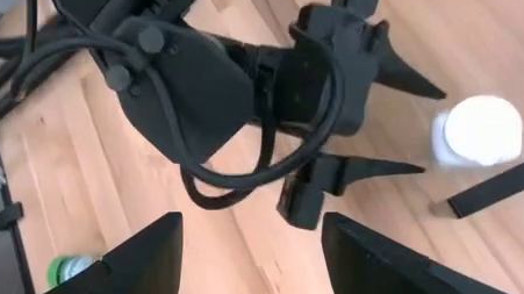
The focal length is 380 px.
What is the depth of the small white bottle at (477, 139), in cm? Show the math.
Real size: about 4.3 cm
Opposite edges: (474, 97), (479, 166)
Apparent size = sqrt((479 - 474)^2 + (166 - 97)^2) = 69 px
Distance from the camera = focal length * real size / apparent size = 380 * 4.3 / 69 = 23.7 cm
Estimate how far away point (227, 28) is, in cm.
45.7
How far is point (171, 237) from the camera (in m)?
0.09
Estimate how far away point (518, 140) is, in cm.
21.9
